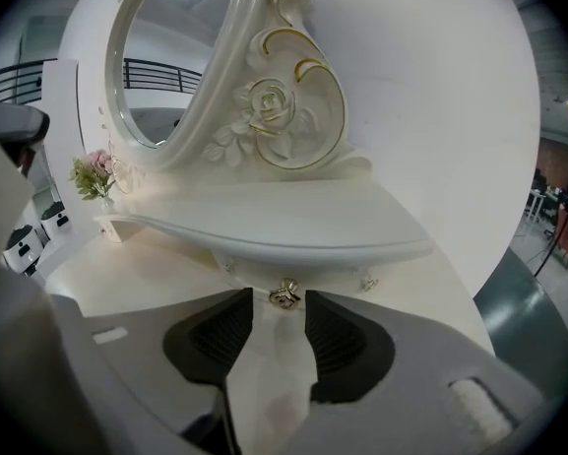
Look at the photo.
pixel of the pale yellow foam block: not in this picture
3D dist the carved rose scroll @ x=271, y=108 to point x=170, y=177: 251 millimetres
curved shelf (x, y): x=287, y=222
Euclidean point x=303, y=244–point x=231, y=278: 103 millimetres
farthest of point x=353, y=248 and point x=336, y=98: point x=336, y=98
